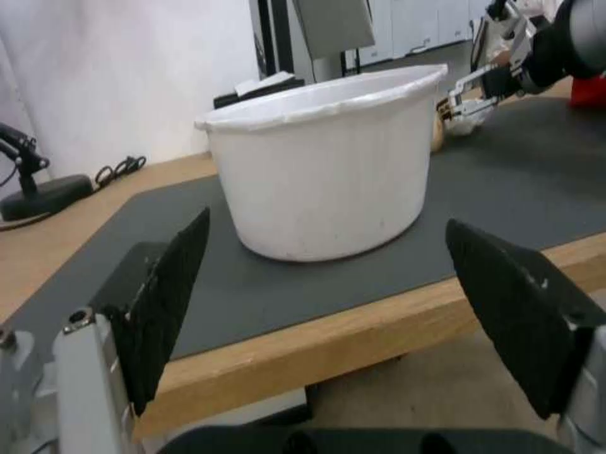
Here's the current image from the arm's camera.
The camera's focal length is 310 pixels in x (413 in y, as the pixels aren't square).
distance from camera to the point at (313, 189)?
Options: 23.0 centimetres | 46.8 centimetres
23.0 centimetres
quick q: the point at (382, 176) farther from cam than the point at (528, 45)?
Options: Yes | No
No
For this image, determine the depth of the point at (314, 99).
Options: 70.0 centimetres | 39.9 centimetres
39.9 centimetres
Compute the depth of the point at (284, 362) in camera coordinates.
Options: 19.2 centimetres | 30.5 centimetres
19.2 centimetres
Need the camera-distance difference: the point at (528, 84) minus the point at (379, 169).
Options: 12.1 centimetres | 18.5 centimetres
18.5 centimetres
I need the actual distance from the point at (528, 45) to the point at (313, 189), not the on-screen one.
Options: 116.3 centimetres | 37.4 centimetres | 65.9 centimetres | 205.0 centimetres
37.4 centimetres
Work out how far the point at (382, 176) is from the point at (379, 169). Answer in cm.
0.6 centimetres
